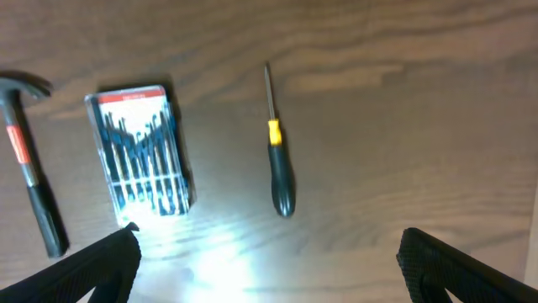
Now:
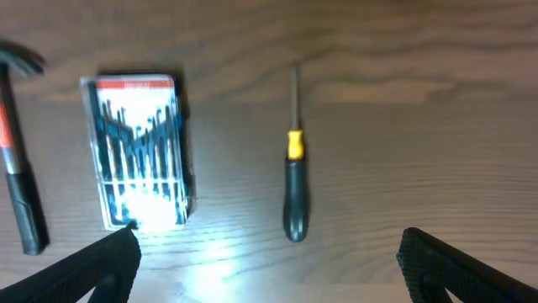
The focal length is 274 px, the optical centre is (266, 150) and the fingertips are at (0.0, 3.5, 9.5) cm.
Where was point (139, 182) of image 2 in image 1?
[143, 180]
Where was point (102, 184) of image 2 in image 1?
[111, 186]
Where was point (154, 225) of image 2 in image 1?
[160, 218]
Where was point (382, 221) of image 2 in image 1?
[362, 191]
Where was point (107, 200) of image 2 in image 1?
[117, 200]
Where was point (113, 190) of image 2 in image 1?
[121, 190]
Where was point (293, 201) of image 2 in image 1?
[279, 182]
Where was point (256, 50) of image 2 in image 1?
[232, 55]
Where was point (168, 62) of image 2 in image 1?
[158, 74]
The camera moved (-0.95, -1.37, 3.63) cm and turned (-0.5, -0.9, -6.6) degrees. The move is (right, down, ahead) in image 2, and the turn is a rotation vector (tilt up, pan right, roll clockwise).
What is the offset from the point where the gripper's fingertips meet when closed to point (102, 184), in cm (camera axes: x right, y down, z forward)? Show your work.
In image 1: (111, 186)
Lens distortion: small
With the camera's turn undone = (111, 186) rotated by (0.5, 0.9, 6.6) degrees = (114, 166)
Disparity in y = 166 - 184 = -18 px
Pixels from centre = 166 - 150 = 16 px
Depth = (focal length * move down - pixels from centre * move ahead) / disparity = (274 * (-1.37) - 16 * 3.63) / (-18) = (-375.38 - 58.08) / (-18) = -433.46 / (-18) = 24.1 cm
Right of the camera ~ -14.6 cm
Down from the camera ~ 3.1 cm
From the fingertips = (right, down, depth) - fingertips = (-14.6, 3.1, 24.1) - (0.0, 3.5, 9.5) = (-14.6, -0.4, 14.6) cm
Between the fingers? no
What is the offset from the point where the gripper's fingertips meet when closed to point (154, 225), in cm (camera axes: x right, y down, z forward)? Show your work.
In image 1: (160, 218)
Lens distortion: small
With the camera's turn undone = (160, 218) rotated by (0.5, 0.9, 6.6) degrees = (158, 203)
Disparity in y = 203 - 225 = -22 px
Pixels from centre = 203 - 150 = 53 px
Depth = (focal length * move down - pixels from centre * move ahead) / disparity = (274 * (-1.37) - 53 * 3.63) / (-22) = (-375.38 - 192.39) / (-22) = -567.77 / (-22) = 25.8 cm
Right of the camera ~ -10.7 cm
Down from the camera ~ 7.1 cm
From the fingertips = (right, down, depth) - fingertips = (-10.7, 7.1, 25.8) - (0.0, 3.5, 9.5) = (-10.7, 3.6, 16.3) cm
Between the fingers? no
